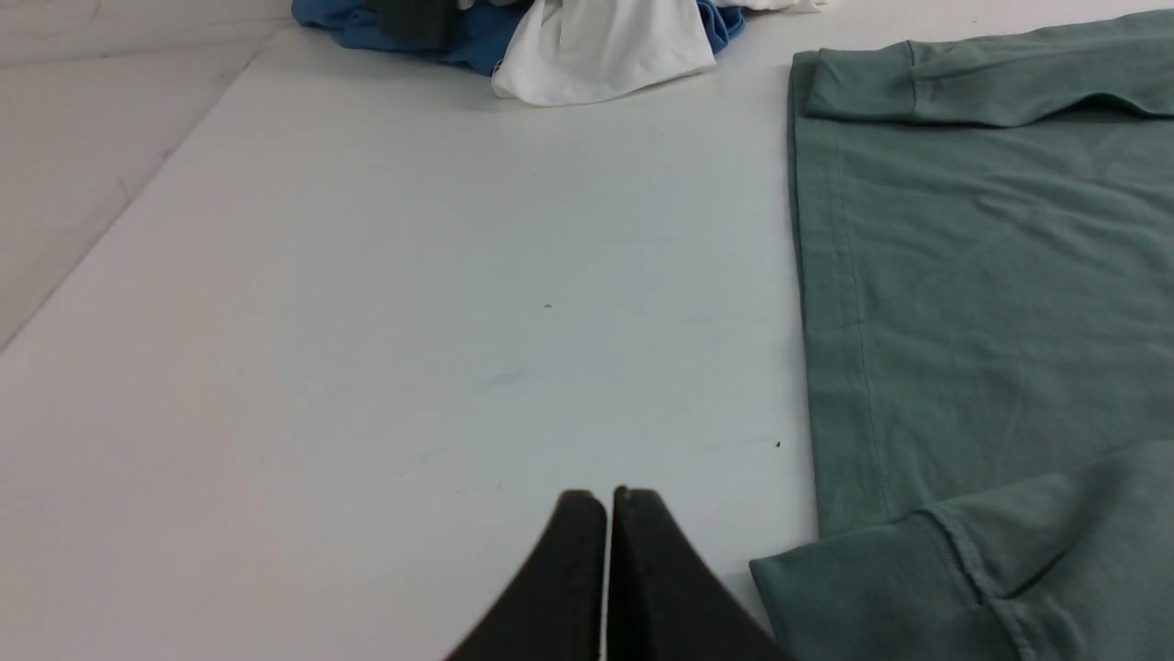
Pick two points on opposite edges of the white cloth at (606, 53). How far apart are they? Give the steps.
Real span ≈ 13.5 cm
Opposite edges: (505, 53), (712, 53)
Apparent span = 712 - 505 = 207 px
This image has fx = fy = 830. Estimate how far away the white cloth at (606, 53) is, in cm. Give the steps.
Depth = focal length * real span / apparent span = 830 * 13.5 / 207 = 54.1 cm
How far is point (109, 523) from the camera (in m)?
0.30
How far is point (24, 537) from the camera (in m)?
0.30
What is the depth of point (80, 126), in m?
0.62
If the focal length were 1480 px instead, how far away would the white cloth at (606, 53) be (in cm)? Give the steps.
Depth = focal length * real span / apparent span = 1480 * 13.5 / 207 = 96.5 cm
